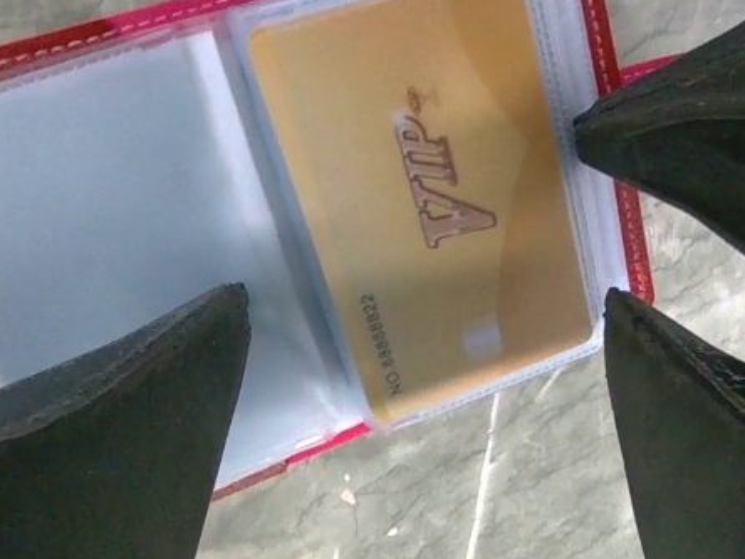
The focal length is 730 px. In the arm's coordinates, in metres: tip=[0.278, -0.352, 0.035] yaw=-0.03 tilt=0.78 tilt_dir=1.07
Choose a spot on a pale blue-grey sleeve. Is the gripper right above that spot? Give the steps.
Pale blue-grey sleeve: at (46, 195)
Where the gripper would land: (421, 299)
Gap right in the image ≈ -0.067 m
Gap up in the image ≈ 0.026 m
Image right, in the arm's axes = (cos(yaw), sin(yaw)) = (cos(-0.03), sin(-0.03)) = (1.000, -0.030)
Image up, in the arm's axes = (-sin(yaw), cos(yaw)) = (0.030, 1.000)
Move = gap right × image right + gap up × image up = -0.067 × (1.000, -0.030) + 0.026 × (0.030, 1.000) = (-0.066, 0.028) m
Target = tip + move = (0.278, -0.352) + (-0.066, 0.028) = (0.212, -0.324) m
Distance to move = √((-0.066)² + 0.028²) = 0.072 m
Lined up (within 0.02 m)? 0.072 ≥ 0.02, so no
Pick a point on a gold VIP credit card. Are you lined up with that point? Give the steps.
Gold VIP credit card: at (415, 178)
Where the gripper would land: (421, 299)
Gap right in the image ≈ -0.001 m
Gap up in the image ≈ 0.025 m
Image right, in the arm's axes = (cos(yaw), sin(yaw)) = (cos(-0.03), sin(-0.03)) = (1.000, -0.030)
Image up, in the arm's axes = (-sin(yaw), cos(yaw)) = (0.030, 1.000)
Move = gap right × image right + gap up × image up = -0.001 × (1.000, -0.030) + 0.025 × (0.030, 1.000) = (0.000, 0.025) m
Target = tip + move = (0.278, -0.352) + (0.000, 0.025) = (0.278, -0.327) m
Distance to move = √(0.000² + 0.025²) = 0.025 m
Lined up (within 0.02 m)? 0.025 ≥ 0.02, so no
